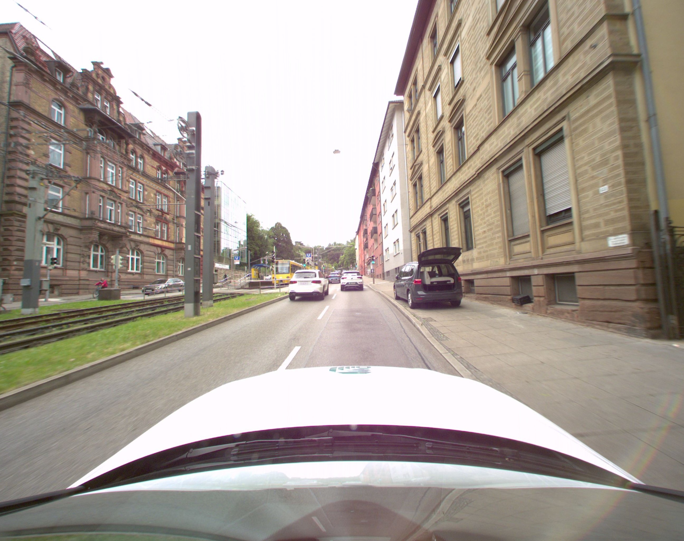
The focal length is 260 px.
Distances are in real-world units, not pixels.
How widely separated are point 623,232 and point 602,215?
525 millimetres

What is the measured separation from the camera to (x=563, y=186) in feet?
20.6

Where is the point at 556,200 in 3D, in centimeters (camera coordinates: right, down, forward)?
(533, -172, 652)

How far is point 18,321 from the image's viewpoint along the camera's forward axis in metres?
9.29

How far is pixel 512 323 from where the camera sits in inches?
242

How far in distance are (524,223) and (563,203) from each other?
4.42 ft

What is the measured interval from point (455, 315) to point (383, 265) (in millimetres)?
25952

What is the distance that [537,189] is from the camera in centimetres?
690

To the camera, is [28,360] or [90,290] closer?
[28,360]

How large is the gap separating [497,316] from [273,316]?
6981mm

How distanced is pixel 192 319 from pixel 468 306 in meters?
9.00

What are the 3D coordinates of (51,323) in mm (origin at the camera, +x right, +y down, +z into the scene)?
(-9975, 1801, 8640)

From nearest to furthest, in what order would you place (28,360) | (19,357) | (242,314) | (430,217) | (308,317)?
(28,360) → (19,357) → (308,317) → (242,314) → (430,217)

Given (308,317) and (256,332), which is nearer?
(256,332)

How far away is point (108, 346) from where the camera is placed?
4.97 meters

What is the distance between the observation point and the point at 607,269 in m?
5.02

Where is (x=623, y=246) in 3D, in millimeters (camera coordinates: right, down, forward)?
(5141, -416, 4750)

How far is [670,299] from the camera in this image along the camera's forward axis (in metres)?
4.35

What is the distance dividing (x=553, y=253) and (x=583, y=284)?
3.58 ft

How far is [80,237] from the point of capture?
22.8 meters

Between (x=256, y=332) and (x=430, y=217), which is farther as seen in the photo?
(x=430, y=217)

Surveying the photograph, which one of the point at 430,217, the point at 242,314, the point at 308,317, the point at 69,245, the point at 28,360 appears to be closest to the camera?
the point at 28,360

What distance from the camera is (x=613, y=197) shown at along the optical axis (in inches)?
193
